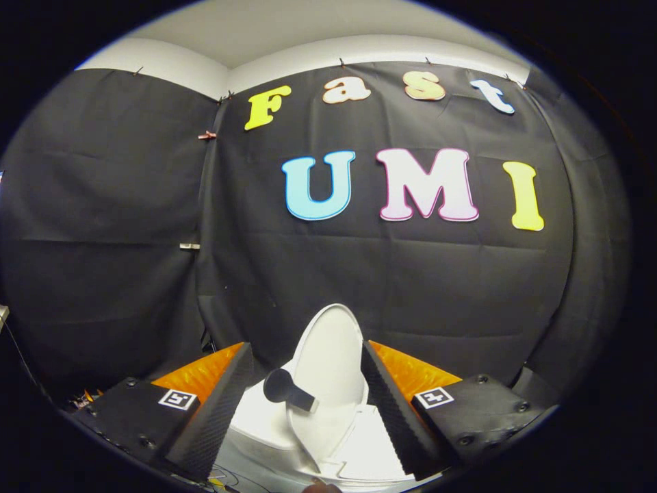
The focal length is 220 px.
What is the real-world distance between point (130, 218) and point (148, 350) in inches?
31.10

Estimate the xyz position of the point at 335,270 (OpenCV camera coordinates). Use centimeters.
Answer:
(2.5, 10.3, 85.0)

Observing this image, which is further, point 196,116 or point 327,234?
point 196,116

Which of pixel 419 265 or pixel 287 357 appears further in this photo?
pixel 287 357

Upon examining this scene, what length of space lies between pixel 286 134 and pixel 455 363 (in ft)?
4.634

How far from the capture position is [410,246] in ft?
2.444

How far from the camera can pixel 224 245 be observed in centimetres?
107.7

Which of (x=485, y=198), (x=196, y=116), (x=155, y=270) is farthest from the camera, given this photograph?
(x=196, y=116)

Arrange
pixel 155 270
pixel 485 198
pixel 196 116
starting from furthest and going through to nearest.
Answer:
1. pixel 196 116
2. pixel 155 270
3. pixel 485 198

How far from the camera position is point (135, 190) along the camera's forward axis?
0.767 m

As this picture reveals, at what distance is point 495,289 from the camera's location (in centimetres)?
62.9

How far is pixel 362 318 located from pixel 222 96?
6.628 feet

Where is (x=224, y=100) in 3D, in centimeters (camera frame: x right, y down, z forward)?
(-76.8, -131.4, 124.1)

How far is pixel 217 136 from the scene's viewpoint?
1.169 meters

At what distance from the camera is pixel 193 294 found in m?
1.075

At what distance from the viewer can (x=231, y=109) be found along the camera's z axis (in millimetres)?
1187

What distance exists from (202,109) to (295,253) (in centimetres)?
139.2

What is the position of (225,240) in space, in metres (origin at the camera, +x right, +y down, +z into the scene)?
(-0.531, -0.039, 1.076)

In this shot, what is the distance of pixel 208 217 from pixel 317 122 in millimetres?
811

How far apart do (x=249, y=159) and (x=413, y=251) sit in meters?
0.941

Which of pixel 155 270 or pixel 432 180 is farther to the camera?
pixel 155 270

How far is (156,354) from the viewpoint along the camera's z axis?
0.798 metres

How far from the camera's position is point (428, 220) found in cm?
72.5
